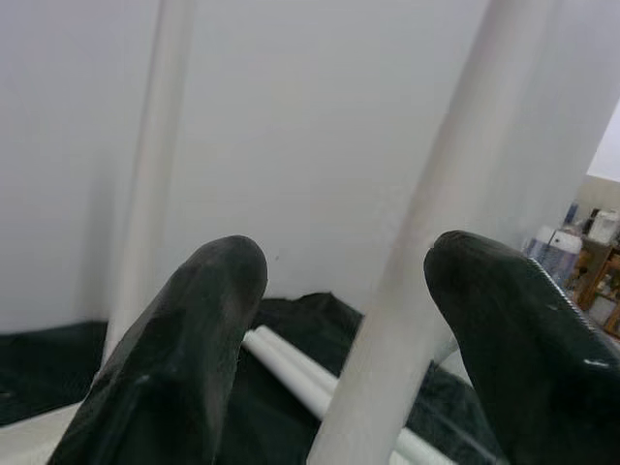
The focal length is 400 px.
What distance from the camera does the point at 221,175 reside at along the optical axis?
1.594 ft

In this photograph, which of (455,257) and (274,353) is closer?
(455,257)

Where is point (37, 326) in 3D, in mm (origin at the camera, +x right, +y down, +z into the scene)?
(-281, 97, 397)

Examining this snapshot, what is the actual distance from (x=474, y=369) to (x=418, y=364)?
5.1cm

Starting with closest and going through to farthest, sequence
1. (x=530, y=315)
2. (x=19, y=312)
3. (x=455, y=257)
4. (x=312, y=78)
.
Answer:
(x=530, y=315)
(x=455, y=257)
(x=19, y=312)
(x=312, y=78)

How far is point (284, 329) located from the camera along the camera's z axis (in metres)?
0.65

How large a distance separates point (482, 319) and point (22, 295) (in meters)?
0.44

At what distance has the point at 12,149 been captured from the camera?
34.3 centimetres

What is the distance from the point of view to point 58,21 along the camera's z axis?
1.104 ft

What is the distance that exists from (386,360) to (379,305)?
0.057ft

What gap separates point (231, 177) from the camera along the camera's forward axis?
0.50m

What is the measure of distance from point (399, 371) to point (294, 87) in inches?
18.17

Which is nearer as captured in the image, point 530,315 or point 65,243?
point 530,315

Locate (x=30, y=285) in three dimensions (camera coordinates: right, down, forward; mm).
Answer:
(-277, 53, 382)

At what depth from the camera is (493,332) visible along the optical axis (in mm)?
70

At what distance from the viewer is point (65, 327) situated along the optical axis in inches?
16.57

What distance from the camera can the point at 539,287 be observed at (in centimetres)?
6.6
